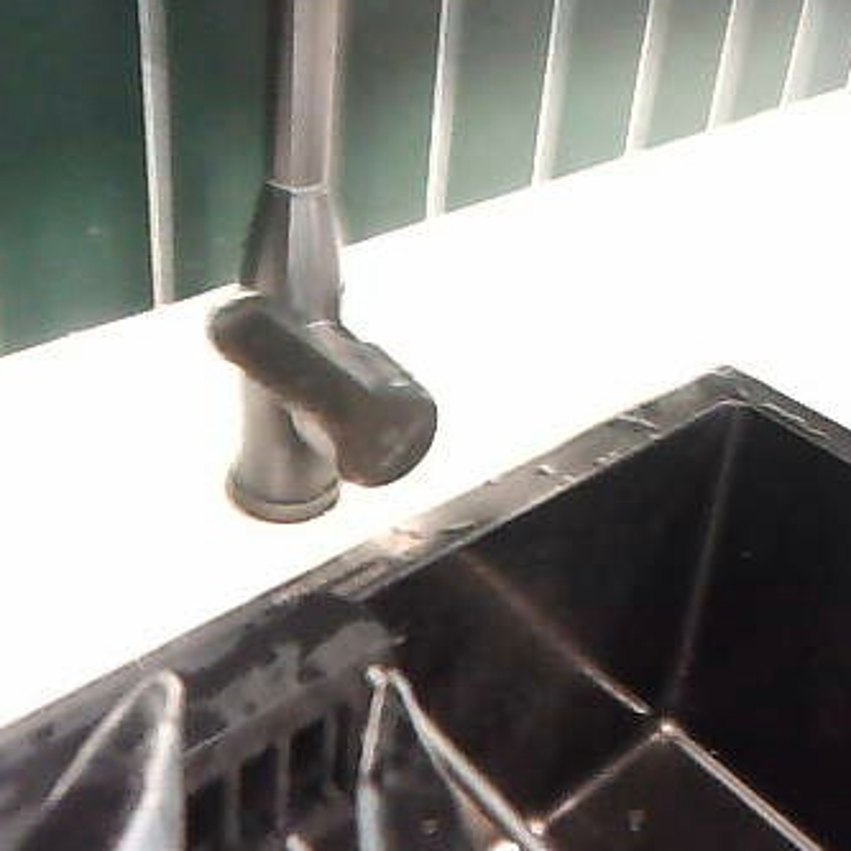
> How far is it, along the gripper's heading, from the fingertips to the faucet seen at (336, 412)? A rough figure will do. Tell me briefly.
9 inches forward.
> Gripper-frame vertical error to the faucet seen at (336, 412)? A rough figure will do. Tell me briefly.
It's 6 inches down in the gripper's frame.
